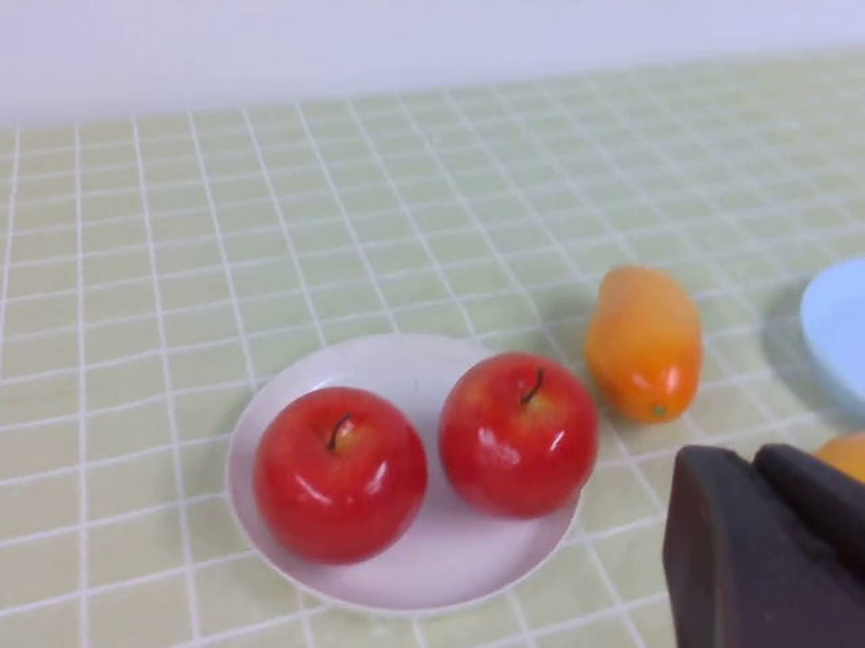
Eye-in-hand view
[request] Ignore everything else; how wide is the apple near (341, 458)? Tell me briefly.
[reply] Approximately 7.8 centimeters.
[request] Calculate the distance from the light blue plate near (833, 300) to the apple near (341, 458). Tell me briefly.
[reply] Just about 37.4 centimeters.
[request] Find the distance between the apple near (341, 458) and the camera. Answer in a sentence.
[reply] Its depth is about 35.6 centimeters.
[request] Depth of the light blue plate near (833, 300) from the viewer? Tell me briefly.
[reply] Approximately 55.1 centimeters.
